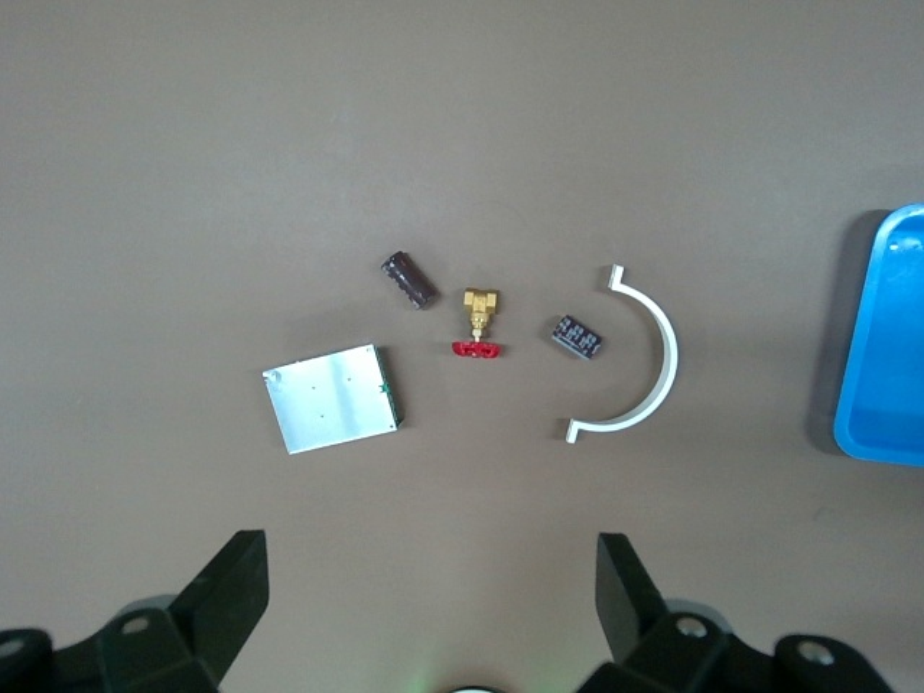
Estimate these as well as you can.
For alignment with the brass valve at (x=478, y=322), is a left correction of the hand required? No
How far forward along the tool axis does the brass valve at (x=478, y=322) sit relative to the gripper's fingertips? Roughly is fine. 442 mm
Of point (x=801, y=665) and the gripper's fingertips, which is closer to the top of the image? The gripper's fingertips
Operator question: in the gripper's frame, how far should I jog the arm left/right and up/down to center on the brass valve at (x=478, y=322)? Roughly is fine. 22 mm right and 56 mm up
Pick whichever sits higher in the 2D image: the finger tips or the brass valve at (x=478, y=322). The brass valve at (x=478, y=322)
